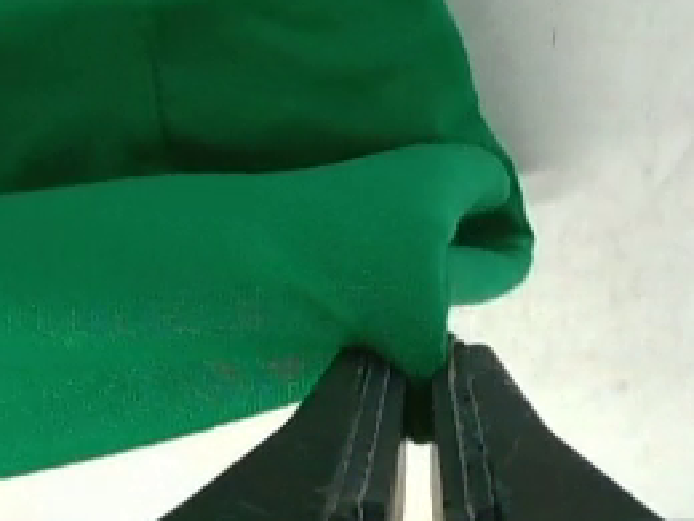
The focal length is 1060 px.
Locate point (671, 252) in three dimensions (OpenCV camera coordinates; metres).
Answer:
(0.098, -0.003, 0.312)

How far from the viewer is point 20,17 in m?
0.267

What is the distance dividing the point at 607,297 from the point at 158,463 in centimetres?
16.5

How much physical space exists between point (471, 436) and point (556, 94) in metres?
0.194

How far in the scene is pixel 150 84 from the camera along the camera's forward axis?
0.272 meters

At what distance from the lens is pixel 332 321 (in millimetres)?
143

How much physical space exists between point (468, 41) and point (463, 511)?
0.204 meters

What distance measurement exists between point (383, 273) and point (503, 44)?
0.149 meters

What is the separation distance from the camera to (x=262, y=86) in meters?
0.270

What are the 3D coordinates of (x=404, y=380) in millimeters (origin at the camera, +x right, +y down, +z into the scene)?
(7, 14, 126)

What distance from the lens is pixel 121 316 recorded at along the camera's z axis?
0.157 metres

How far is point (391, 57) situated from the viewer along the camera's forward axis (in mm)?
264

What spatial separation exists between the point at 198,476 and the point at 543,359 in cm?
13.0

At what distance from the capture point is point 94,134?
27.9 cm

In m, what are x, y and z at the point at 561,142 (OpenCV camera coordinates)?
(0.060, -0.033, 0.290)

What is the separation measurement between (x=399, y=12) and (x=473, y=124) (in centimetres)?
3.6

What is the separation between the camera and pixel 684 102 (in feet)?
0.920

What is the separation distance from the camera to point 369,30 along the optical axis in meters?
0.260
